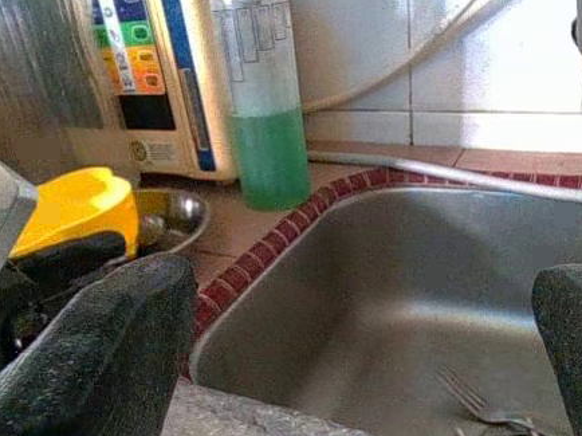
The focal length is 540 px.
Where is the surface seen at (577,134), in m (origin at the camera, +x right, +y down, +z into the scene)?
(0.265, -0.077, 0.487)

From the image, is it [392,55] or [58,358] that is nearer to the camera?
[58,358]

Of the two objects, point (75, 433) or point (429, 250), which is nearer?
point (75, 433)

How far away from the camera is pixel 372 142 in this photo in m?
0.59

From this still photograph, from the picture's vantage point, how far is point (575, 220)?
43.2 centimetres

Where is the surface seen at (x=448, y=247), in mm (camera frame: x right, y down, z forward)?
(147, 28, 494)

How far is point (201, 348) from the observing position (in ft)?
1.05

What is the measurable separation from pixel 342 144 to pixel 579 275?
51.4cm

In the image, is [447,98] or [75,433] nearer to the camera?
[75,433]

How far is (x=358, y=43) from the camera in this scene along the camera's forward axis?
0.55 m

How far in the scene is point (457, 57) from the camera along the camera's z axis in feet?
1.67

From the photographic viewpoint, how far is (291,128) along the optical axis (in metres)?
0.43

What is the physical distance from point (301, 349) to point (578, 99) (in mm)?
332

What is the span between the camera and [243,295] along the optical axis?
364mm

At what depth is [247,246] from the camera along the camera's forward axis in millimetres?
406

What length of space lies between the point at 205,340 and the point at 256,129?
0.575 ft

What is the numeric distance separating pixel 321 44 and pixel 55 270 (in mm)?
396

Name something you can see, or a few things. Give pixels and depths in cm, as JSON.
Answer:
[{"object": "fork", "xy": [479, 404], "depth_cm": 42.8}]
